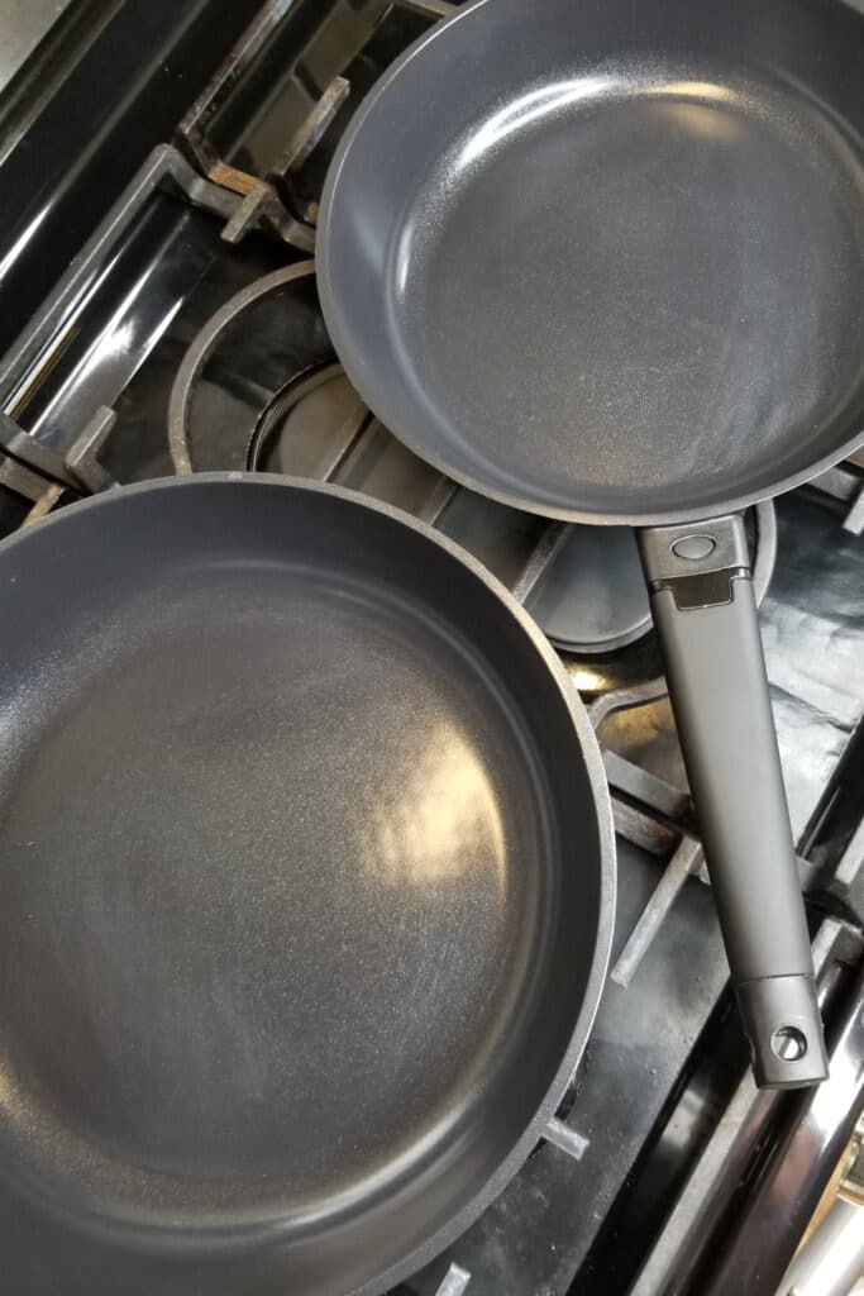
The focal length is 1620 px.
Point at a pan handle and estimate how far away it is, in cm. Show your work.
Location: (736, 787)
Opposite edges: (690, 527), (795, 1086)
Apparent size = sqrt((795 - 690)^2 + (1086 - 527)^2) = 569 px
Real size: about 17.0 cm
Depth = focal length * real size / apparent size = 1620 * 17.0 / 569 = 48.4 cm
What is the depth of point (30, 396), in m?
0.57
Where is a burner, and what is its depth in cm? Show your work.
Location: (335, 438)
Opposite edges: (196, 344), (760, 594)
Apparent size = sqrt((760 - 196)^2 + (594 - 344)^2) = 617 px
Real size: about 21.3 cm
Depth = focal length * real size / apparent size = 1620 * 21.3 / 617 = 55.9 cm
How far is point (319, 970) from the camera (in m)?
0.52
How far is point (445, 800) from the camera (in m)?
0.54
